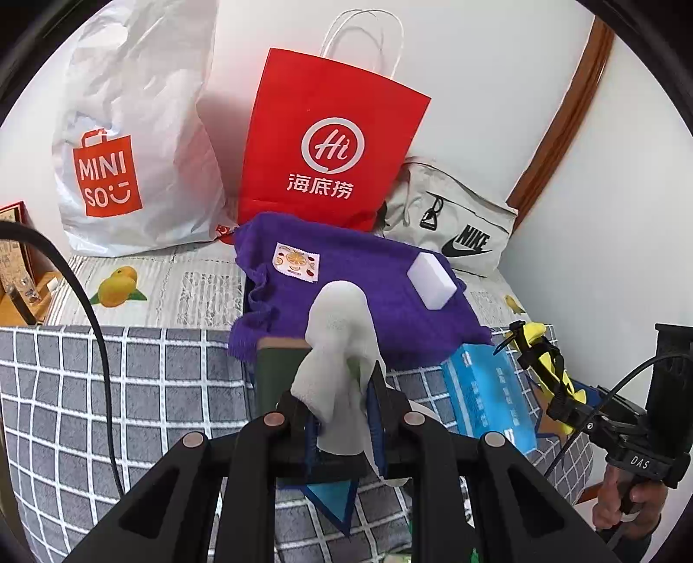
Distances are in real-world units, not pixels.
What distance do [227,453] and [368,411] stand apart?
0.179 ft

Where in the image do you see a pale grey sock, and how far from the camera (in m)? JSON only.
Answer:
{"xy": [338, 347], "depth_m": 0.097}

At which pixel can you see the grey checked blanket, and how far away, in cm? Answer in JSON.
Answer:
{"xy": [130, 390], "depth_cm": 17.7}

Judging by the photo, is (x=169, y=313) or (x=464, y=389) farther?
(x=464, y=389)

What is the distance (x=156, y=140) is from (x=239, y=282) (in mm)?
198

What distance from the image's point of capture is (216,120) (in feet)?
1.060

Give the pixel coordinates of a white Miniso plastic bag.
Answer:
(130, 143)

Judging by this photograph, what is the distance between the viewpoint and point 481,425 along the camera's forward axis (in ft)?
0.791

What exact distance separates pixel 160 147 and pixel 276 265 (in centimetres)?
20.6

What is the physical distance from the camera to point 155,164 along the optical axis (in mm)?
186

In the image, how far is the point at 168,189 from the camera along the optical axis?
0.723 ft

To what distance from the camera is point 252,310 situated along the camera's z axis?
0.867 feet

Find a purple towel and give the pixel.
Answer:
(372, 297)

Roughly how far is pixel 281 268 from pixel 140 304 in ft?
0.604

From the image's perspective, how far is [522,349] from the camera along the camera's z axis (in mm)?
169

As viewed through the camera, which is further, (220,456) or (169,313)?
(169,313)

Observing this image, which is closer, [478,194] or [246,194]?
[246,194]

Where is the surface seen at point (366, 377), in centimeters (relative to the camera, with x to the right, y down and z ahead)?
(1.0, 3.1, 10.3)

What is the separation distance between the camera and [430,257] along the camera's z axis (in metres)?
0.411

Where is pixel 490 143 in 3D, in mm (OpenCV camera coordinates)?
(362, -382, 488)

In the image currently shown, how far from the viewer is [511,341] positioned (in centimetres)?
18.4

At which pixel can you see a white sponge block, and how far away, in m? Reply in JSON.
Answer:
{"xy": [433, 282], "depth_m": 0.392}
